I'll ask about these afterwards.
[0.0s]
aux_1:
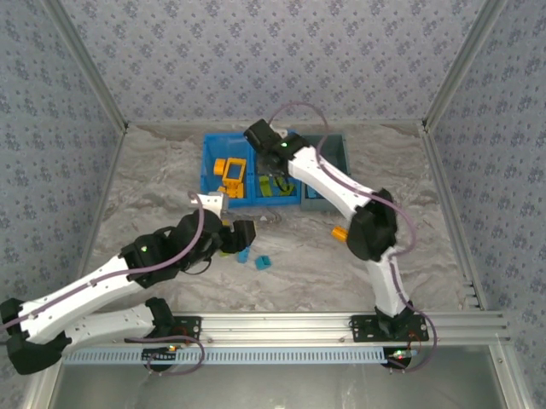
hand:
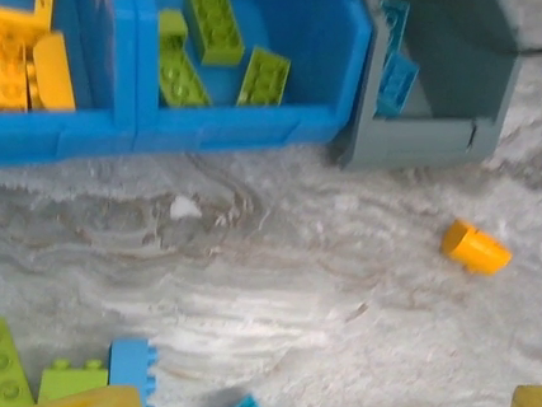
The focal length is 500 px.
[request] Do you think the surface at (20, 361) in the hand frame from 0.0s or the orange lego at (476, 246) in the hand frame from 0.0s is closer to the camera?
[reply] the surface at (20, 361) in the hand frame from 0.0s
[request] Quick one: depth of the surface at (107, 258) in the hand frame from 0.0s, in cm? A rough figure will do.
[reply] ~32 centimetres
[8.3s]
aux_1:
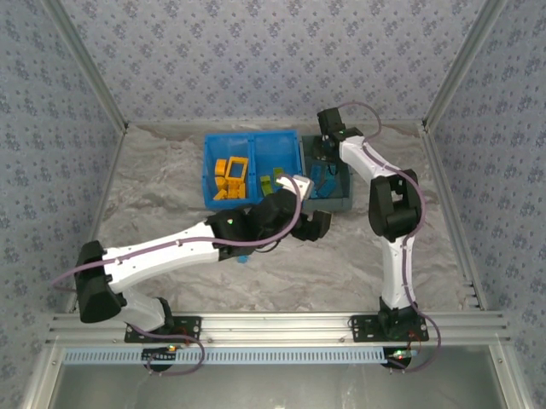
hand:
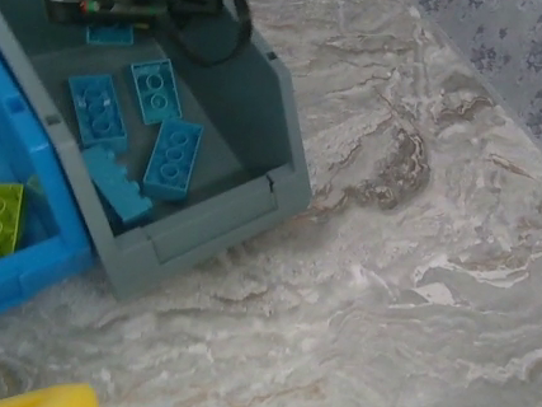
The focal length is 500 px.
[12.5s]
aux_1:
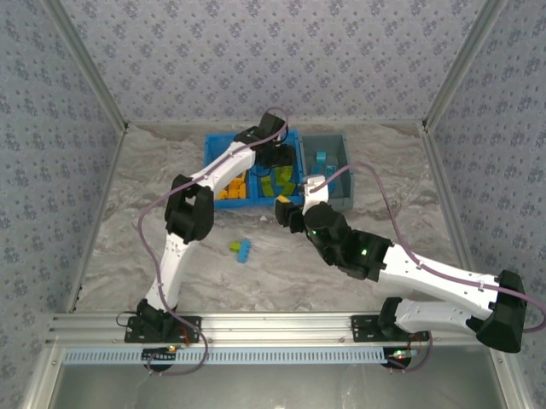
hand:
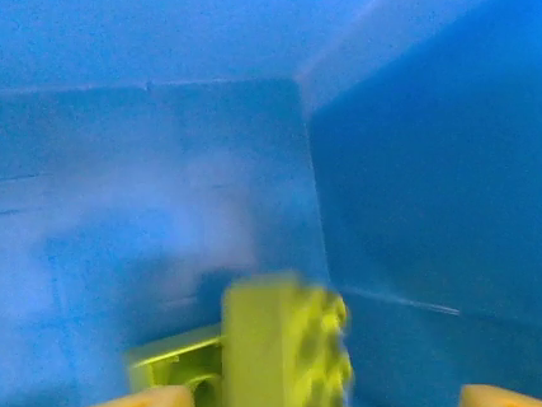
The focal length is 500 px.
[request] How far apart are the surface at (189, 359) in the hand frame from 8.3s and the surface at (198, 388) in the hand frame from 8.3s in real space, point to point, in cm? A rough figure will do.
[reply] ~2 centimetres
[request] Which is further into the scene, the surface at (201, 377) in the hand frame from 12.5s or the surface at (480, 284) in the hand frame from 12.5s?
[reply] the surface at (201, 377) in the hand frame from 12.5s
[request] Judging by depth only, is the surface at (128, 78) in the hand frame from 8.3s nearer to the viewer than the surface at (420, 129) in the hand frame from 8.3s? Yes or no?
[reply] yes
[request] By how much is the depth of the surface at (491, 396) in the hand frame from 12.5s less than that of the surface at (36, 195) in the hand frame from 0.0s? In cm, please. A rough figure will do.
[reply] 25 centimetres
